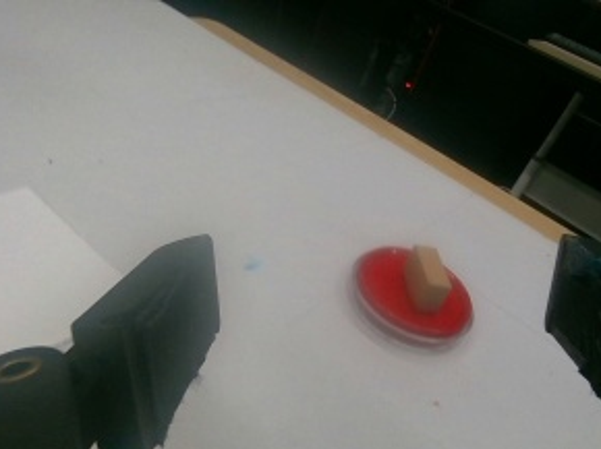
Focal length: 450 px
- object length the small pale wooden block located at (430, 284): 1.5 inches
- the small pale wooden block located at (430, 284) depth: 9.8 inches
